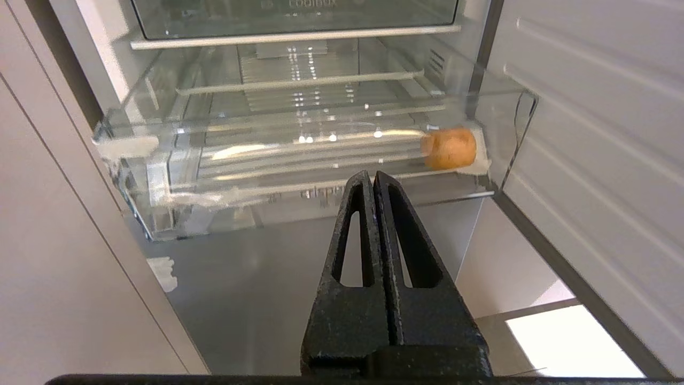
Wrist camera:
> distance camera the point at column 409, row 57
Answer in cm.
About 59.0 cm.
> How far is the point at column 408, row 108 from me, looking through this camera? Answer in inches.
About 14.3 in.
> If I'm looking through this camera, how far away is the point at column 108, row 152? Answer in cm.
About 27.2 cm.
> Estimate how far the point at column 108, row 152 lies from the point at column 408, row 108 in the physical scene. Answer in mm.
About 278 mm.
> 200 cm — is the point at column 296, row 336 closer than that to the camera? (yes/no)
Yes.
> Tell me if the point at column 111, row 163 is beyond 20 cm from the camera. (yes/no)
Yes.
